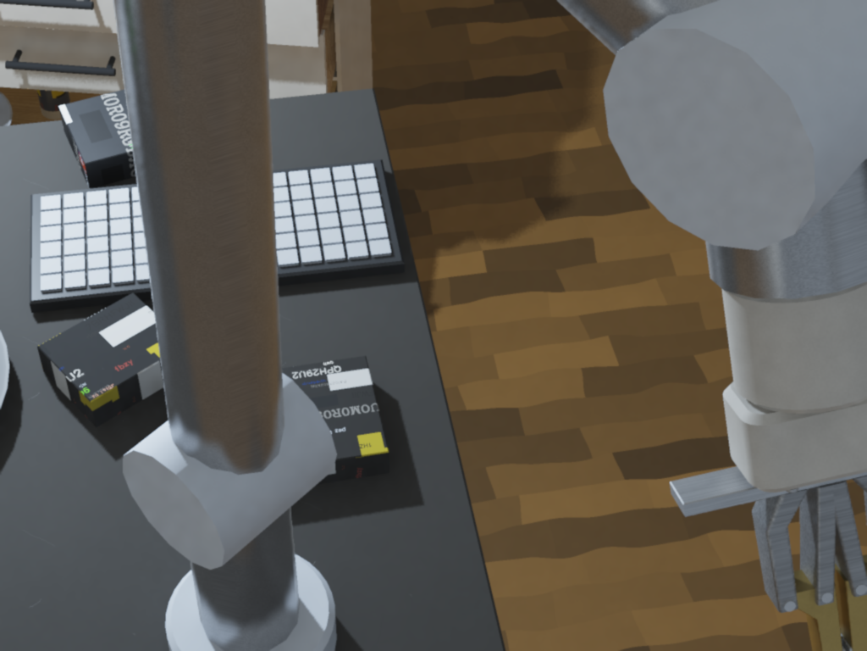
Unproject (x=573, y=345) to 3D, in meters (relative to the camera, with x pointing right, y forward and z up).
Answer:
(0.218, 2.526, -0.031)

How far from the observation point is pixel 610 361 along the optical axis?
2504mm

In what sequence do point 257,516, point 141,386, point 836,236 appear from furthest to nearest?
point 141,386 → point 257,516 → point 836,236

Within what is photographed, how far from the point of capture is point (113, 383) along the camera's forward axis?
120.7 centimetres

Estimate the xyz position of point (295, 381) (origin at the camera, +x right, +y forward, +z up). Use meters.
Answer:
(-0.104, 1.217, -0.042)

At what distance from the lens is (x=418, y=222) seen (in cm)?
271.4

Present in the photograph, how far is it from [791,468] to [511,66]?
2.46 meters

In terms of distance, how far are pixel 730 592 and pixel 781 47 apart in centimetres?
178.5

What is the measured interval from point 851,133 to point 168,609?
67.4 centimetres

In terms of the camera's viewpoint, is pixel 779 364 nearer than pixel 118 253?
Yes

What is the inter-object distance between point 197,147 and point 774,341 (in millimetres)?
282

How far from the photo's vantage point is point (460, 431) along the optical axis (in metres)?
2.41

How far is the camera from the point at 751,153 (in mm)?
532

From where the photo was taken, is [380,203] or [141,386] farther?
[380,203]

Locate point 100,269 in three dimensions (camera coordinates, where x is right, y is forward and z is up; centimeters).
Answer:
(-26.9, 131.2, 4.6)

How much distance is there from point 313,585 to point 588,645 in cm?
114.2

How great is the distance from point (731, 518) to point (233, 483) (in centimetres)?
150.7

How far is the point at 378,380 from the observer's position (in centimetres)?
125.2

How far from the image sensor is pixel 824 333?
0.57 meters

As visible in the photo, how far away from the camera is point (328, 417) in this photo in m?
1.19

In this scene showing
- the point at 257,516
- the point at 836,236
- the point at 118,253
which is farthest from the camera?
the point at 118,253

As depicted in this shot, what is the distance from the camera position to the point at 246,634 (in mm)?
1027
